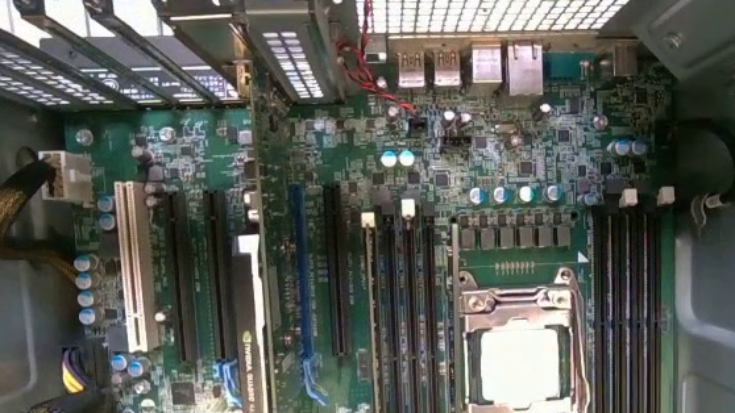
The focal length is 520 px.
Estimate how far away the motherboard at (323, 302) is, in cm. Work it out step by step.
Real span ~ 32.0 cm
Opposite edges: (85, 327), (672, 266)
Apparent span = sqrt((672 - 85)**2 + (327 - 266)**2) = 590 px
Depth = focal length * real span / apparent span = 520 * 32.0 / 590 = 28.2 cm
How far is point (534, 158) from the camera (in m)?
0.279
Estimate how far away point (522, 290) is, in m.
0.281
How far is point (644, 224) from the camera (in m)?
0.283
